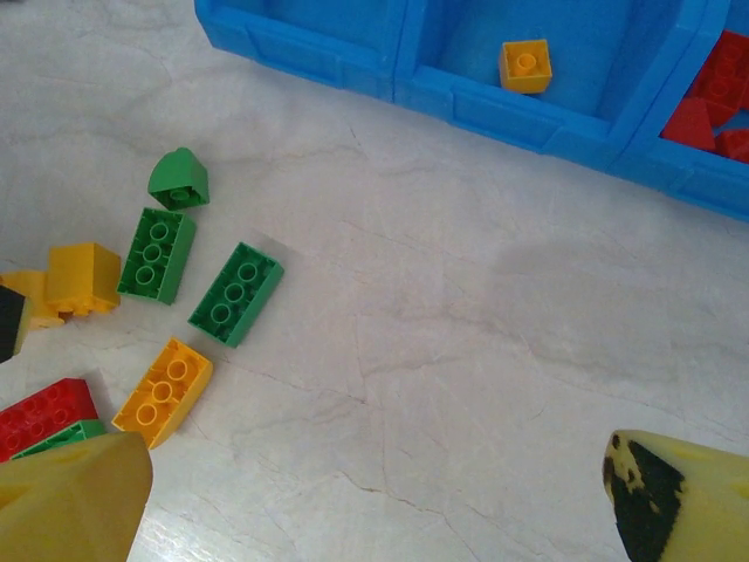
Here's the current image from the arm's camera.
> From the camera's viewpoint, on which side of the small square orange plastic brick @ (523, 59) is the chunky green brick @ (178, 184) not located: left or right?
Right
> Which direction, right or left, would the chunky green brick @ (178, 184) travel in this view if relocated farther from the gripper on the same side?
Left
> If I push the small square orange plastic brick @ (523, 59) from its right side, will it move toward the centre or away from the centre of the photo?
Toward the centre
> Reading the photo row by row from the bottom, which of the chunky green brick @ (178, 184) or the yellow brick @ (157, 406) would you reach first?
The yellow brick
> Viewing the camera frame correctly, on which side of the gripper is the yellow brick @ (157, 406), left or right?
Left
